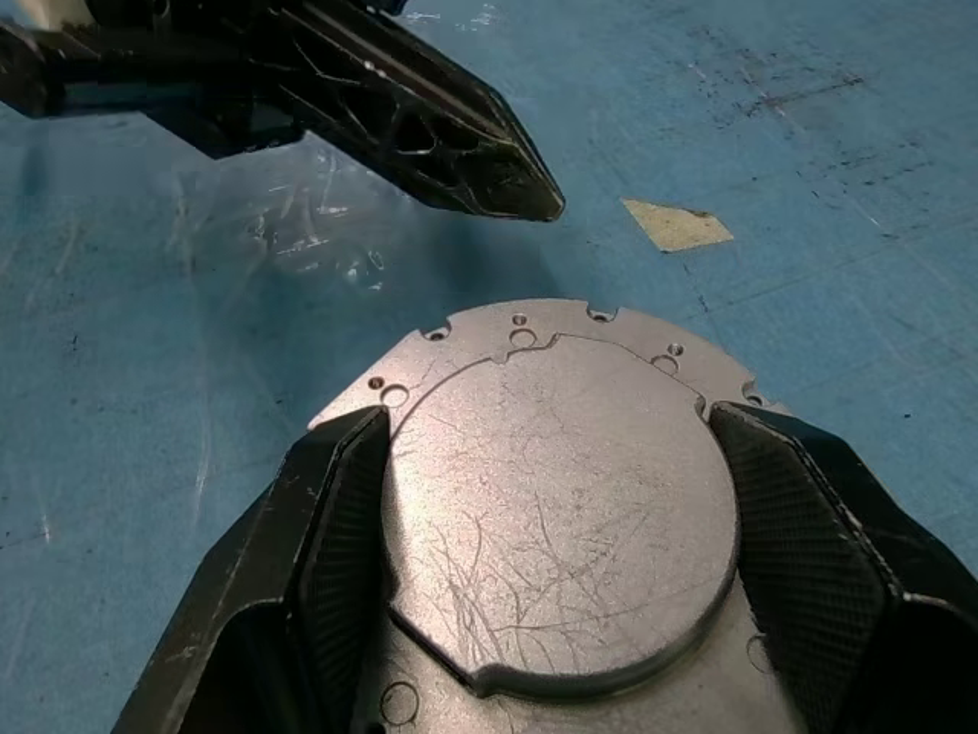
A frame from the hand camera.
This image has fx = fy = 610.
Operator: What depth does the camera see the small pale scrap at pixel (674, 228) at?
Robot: Close to 7.4 inches.
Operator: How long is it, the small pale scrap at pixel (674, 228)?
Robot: Approximately 1.1 inches.
